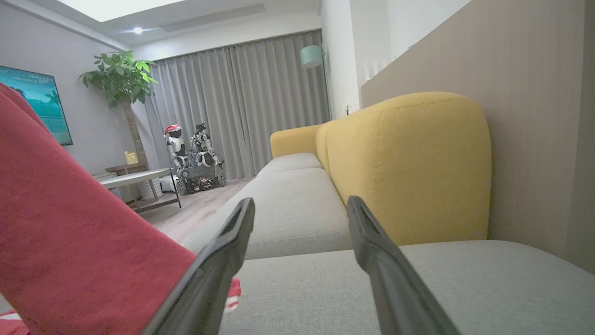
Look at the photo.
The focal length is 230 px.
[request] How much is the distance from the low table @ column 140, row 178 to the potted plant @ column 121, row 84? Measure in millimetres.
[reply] 1801 millimeters
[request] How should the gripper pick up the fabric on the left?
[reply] Pinch a loose fold of it firmly between the fingers and lift it slowly so it doesn't slip.
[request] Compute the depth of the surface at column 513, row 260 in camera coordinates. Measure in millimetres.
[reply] 370 millimeters
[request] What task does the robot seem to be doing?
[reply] Handling cloth on a sofa
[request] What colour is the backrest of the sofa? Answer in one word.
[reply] Yellow
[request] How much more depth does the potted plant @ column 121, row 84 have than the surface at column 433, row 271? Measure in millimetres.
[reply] 2549 millimeters
